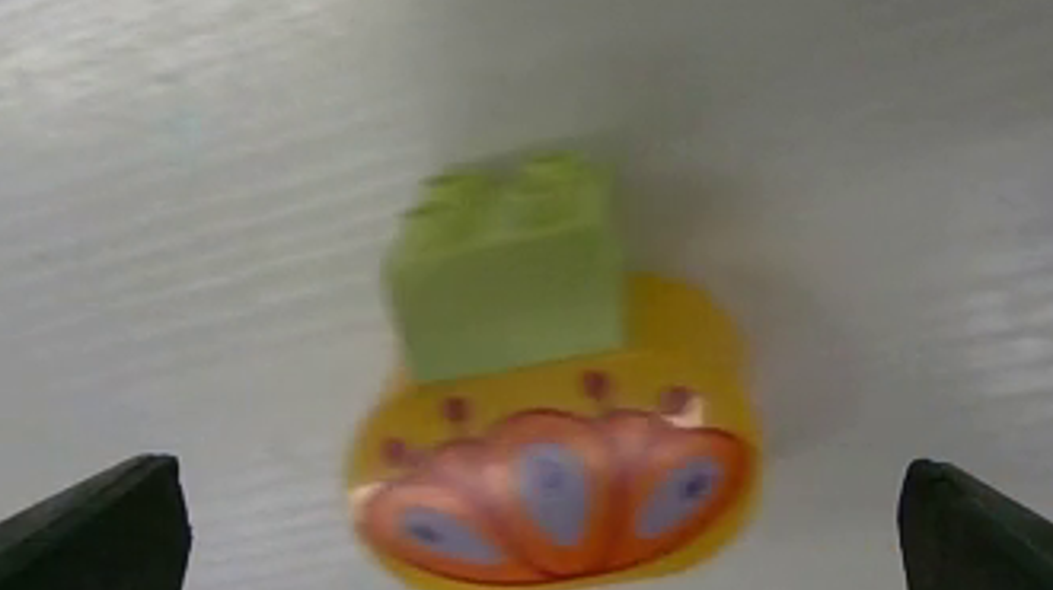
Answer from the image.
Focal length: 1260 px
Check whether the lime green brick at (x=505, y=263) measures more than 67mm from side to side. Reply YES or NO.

NO

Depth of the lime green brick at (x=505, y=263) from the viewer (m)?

Roughly 0.174m.

